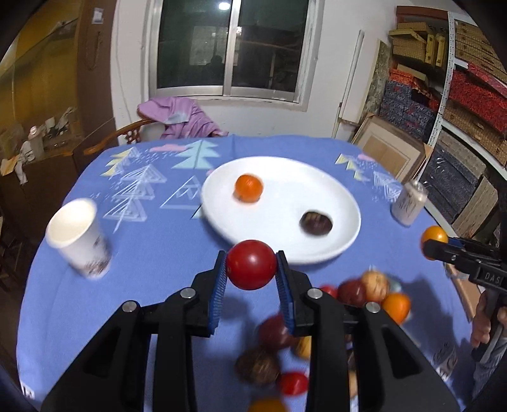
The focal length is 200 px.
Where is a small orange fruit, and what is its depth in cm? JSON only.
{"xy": [249, 188], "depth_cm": 29.9}
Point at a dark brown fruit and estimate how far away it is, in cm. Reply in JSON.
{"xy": [316, 222], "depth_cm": 26.8}
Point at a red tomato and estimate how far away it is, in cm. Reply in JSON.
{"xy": [251, 265], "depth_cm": 10.5}
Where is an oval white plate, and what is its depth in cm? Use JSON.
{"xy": [317, 187], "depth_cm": 36.8}
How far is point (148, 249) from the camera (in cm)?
23.5
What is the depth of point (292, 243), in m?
0.263
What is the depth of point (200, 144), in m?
0.472
